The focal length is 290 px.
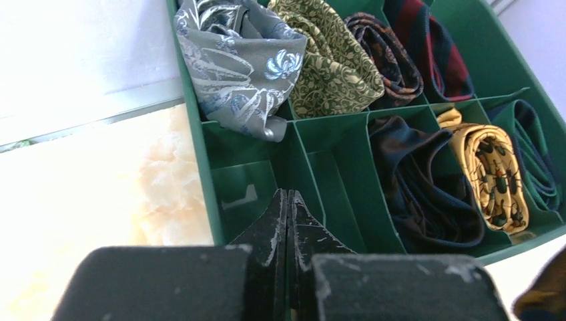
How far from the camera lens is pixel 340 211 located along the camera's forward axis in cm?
22.5

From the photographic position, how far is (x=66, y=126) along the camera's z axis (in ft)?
0.66

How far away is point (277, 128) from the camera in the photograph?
0.16m

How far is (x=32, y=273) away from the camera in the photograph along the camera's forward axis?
0.545 feet

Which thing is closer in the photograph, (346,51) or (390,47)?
(346,51)

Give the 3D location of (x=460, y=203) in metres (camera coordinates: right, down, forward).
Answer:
(0.115, 0.029, 0.191)

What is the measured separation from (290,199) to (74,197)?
0.15m

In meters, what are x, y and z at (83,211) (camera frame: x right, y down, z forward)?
(-0.132, 0.033, 0.185)

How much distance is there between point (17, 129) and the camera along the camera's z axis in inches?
7.52

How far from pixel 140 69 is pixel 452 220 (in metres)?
0.25

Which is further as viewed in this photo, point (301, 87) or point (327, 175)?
point (327, 175)

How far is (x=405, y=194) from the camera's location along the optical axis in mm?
202

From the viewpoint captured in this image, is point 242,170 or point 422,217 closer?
point 422,217

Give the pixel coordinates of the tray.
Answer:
(200, 160)

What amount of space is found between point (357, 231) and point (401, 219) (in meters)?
0.04

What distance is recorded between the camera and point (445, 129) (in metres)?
0.20

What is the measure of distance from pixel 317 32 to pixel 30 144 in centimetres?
20.5

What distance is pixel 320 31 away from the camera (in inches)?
7.59
